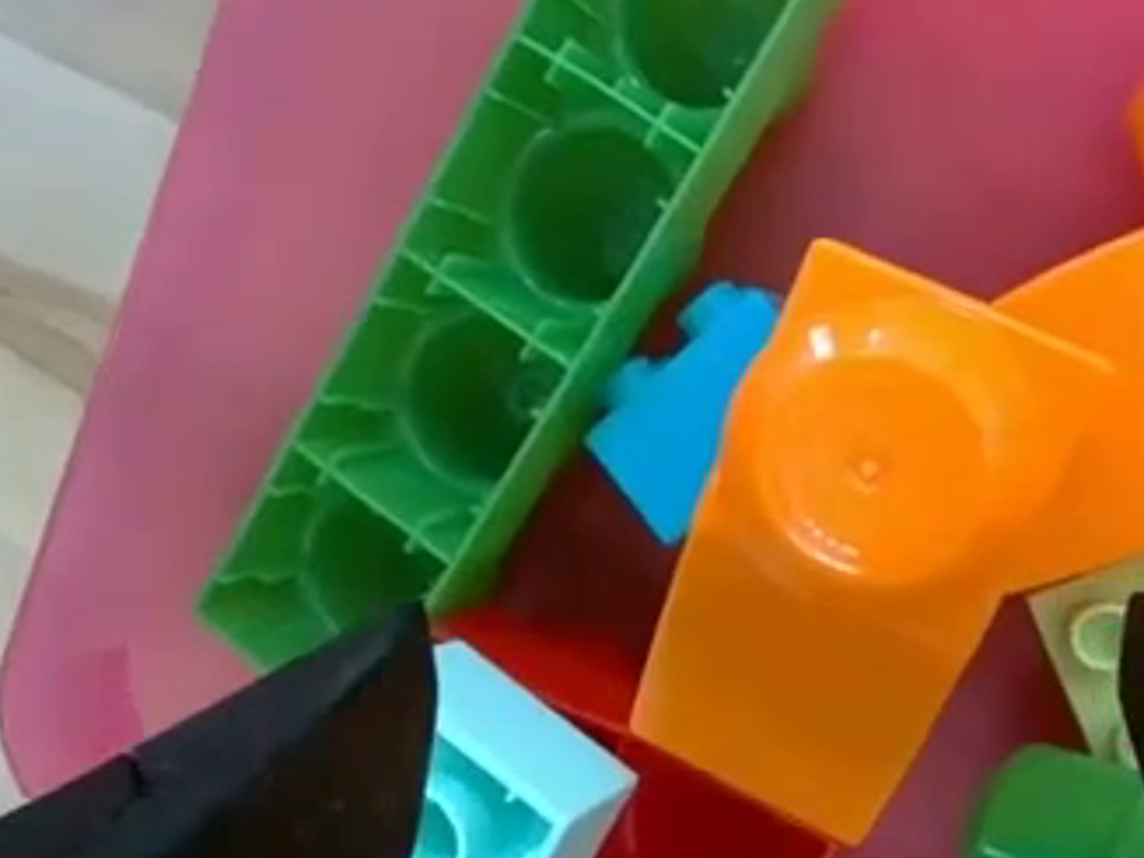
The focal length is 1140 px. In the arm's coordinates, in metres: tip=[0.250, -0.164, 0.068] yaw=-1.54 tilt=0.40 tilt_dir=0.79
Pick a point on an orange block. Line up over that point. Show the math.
Orange block: at (876, 548)
Spot straight below the gripper: (823, 644)
Gap right in the image ≈ 0.008 m
Gap up in the image ≈ 0.014 m
Image right, in the arm's axes = (cos(yaw), sin(yaw)) = (cos(-1.54), sin(-1.54)) = (0.031, -1.000)
Image up, in the arm's axes = (-sin(yaw), cos(yaw)) = (1.000, 0.031)
Move = gap right · image right + gap up · image up = 0.008 · (0.031, -1.000) + 0.014 · (1.000, 0.031) = (0.014, -0.008) m
Target = tip + move = (0.250, -0.164) + (0.014, -0.008) = (0.264, -0.172) m
Distance to move = √(0.014² + (-0.008)²) = 0.016 m
Lined up before the move (within 0.02 m)? 0.016 < 0.02, so yes
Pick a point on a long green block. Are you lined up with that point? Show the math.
Long green block: at (530, 232)
Spot straight below the gripper: (823, 644)
Gap right in the image ≈ -0.049 m
Gap up in the image ≈ 0.049 m
Image right, in the arm's axes = (cos(yaw), sin(yaw)) = (cos(-1.54), sin(-1.54)) = (0.031, -1.000)
Image up, in the arm's axes = (-sin(yaw), cos(yaw)) = (1.000, 0.031)
Move = gap right · image right + gap up · image up = -0.049 · (0.031, -1.000) + 0.049 · (1.000, 0.031) = (0.047, 0.051) m
Target = tip + move = (0.250, -0.164) + (0.047, 0.051) = (0.297, -0.113) m
Distance to move = √(0.047² + 0.051²) = 0.069 m
Lined up (within 0.02 m)? 0.069 ≥ 0.02, so no
